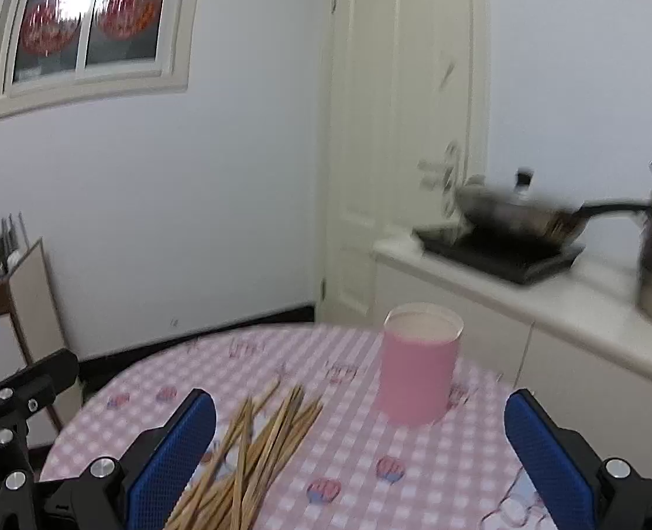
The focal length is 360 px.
[request] Depth comparison between the spot at x=318, y=40 and the spot at x=480, y=297: which is farther?
a. the spot at x=480, y=297
b. the spot at x=318, y=40
[reply] b
[request] Depth comparison between the spot at x=342, y=498 and the spot at x=247, y=264: which is farther?
a. the spot at x=247, y=264
b. the spot at x=342, y=498
[reply] a
[request] Depth comparison between the spot at x=264, y=110 and the spot at x=426, y=414: which is farther?
a. the spot at x=426, y=414
b. the spot at x=264, y=110
[reply] b
[request] What distance is the spot at x=188, y=207 from the camera at?
a. 2.97 meters
b. 1.58 meters
c. 5.59 meters
[reply] b
[request] distance the spot at x=264, y=110 and the spot at x=426, y=414
a. 1.62 meters
b. 2.77 meters
c. 0.94 meters
[reply] a
[request] Now find how far the spot at x=342, y=498 is from the spot at x=188, y=207.
a. 1.53 meters
b. 0.37 meters
c. 0.75 meters
[reply] a
